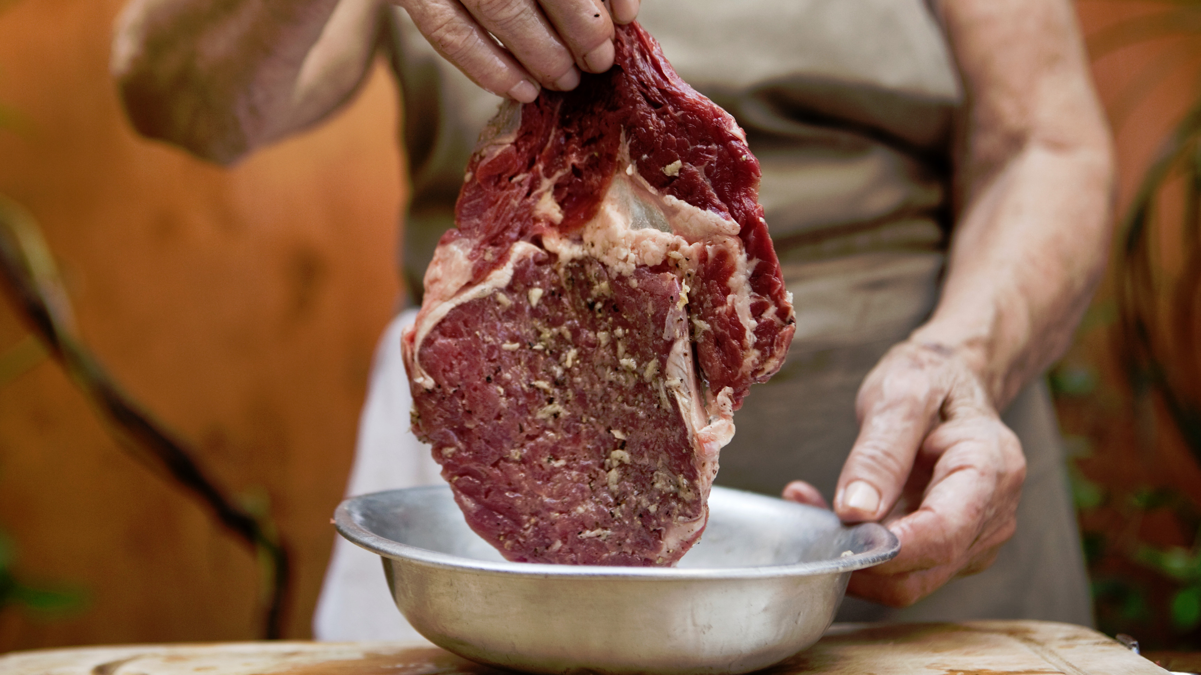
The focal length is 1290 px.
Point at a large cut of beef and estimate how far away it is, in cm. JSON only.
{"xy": [599, 317], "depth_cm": 59.8}
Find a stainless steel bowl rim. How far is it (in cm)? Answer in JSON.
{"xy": [613, 572], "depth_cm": 50.8}
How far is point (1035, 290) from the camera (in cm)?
79.9
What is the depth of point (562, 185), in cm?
60.4
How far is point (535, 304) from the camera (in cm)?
60.3
